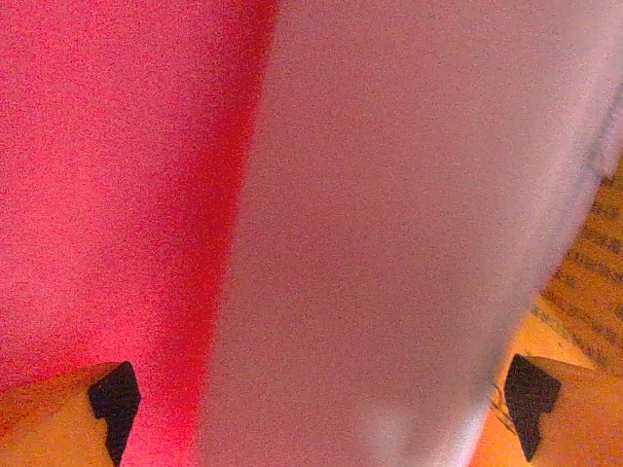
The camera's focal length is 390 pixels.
Operator: What's the camera depth reading for the spot at column 103, row 453?
A) 8.1 centimetres
B) 5.3 centimetres
Robot: A
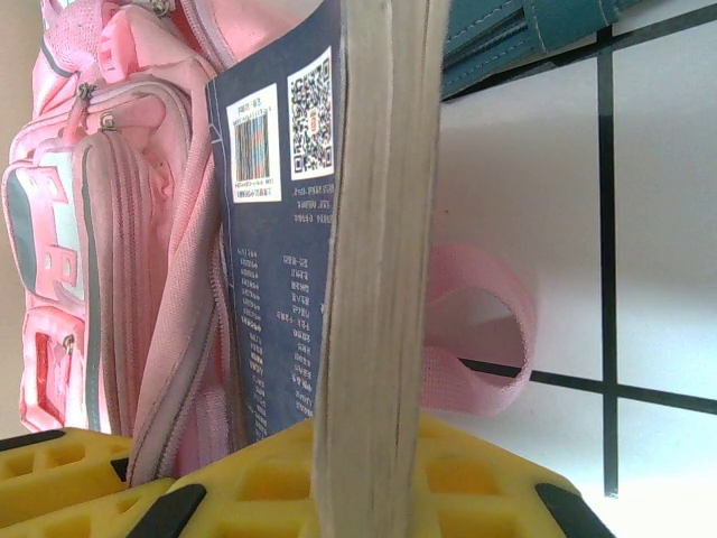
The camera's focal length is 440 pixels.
Operator: What's the camera depth reading for the spot at column 558, row 36?
A) 6.8 centimetres
B) 12.5 centimetres
Robot: B
